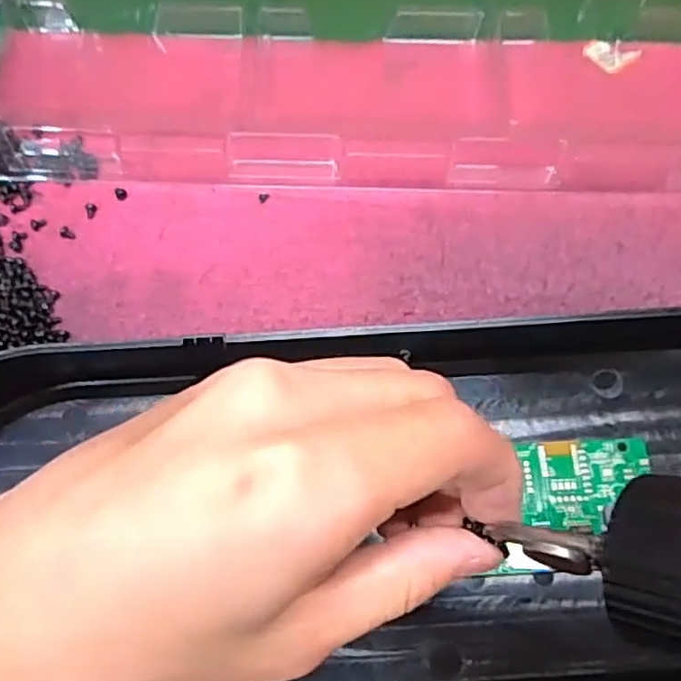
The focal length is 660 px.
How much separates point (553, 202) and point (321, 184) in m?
0.106

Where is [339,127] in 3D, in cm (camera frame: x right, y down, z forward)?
(-0.1, -10.1, 32.3)

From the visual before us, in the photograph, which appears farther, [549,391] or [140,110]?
[140,110]

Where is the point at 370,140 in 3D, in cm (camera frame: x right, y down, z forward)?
(1.3, -9.5, 32.2)

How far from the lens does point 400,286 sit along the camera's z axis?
29.8 cm

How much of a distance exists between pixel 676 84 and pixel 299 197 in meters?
0.194

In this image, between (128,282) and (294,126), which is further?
(294,126)

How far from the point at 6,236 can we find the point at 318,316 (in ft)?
0.476

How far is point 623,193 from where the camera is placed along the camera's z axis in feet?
1.051

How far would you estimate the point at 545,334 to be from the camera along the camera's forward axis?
0.291m

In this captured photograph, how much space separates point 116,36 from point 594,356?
27.5cm

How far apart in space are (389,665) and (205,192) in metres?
0.215

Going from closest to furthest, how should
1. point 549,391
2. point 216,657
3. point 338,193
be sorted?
1. point 216,657
2. point 549,391
3. point 338,193

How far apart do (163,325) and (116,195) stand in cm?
6.8

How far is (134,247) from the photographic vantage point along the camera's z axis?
29.5 cm

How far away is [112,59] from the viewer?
32.9cm

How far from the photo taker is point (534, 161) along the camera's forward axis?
1.056 feet

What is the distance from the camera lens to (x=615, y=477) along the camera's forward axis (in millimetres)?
263

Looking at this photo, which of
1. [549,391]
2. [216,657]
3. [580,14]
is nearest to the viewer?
[216,657]

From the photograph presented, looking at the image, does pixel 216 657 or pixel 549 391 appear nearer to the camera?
pixel 216 657

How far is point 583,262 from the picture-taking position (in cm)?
30.9

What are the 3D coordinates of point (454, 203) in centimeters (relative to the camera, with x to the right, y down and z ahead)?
(5.1, -6.2, 31.4)

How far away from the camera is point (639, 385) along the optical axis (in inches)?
11.20
